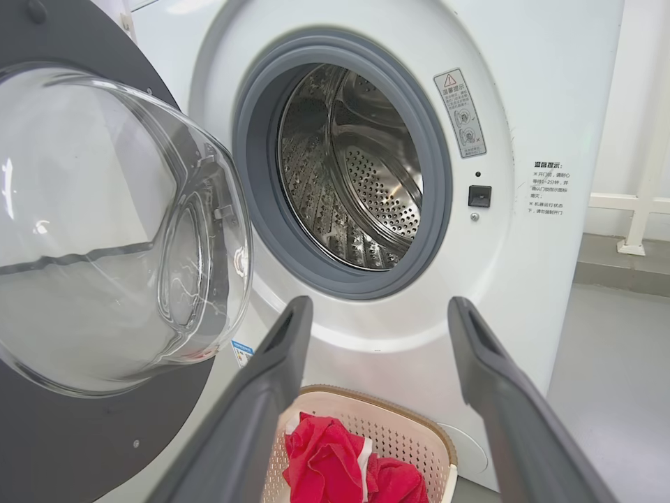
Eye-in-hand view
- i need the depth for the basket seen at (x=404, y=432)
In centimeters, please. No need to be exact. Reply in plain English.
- About 47 cm.
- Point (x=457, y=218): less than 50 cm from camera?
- yes
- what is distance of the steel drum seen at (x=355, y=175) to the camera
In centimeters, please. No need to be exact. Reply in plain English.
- I'd estimate 74 cm.
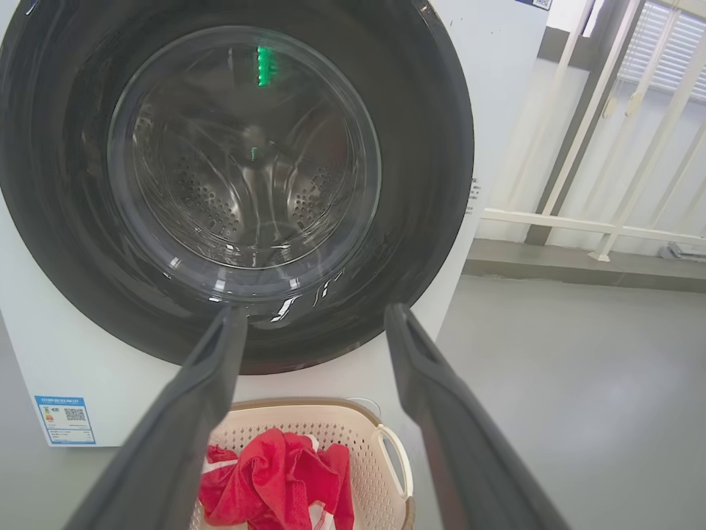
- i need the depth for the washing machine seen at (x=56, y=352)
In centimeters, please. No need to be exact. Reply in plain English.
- About 41 cm.
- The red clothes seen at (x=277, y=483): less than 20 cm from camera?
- no
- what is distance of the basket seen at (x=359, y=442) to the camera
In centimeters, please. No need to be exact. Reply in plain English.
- I'd estimate 53 cm.
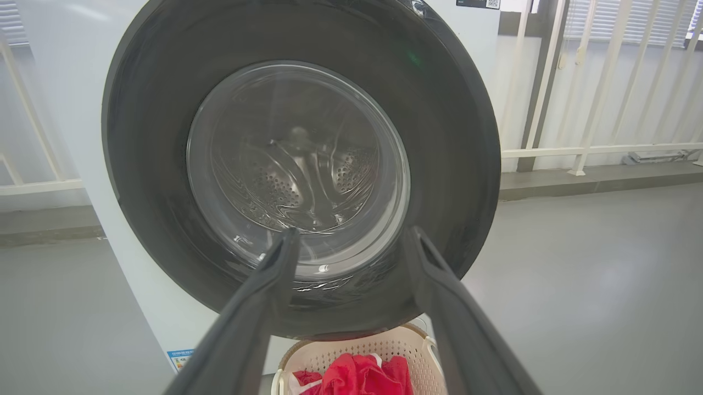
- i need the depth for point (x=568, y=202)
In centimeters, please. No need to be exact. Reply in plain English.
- About 127 cm.
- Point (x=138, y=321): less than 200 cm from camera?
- yes
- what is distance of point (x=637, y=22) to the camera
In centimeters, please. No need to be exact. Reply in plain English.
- I'd estimate 118 cm.
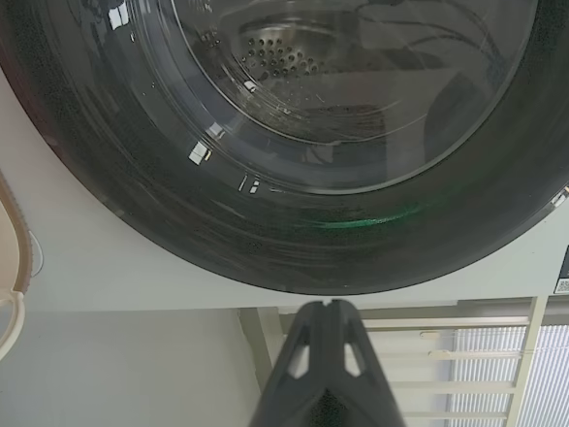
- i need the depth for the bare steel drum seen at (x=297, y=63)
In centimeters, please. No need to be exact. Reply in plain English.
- About 40 cm.
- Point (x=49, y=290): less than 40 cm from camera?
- no
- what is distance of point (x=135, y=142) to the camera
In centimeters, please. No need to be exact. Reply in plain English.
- I'd estimate 39 cm.
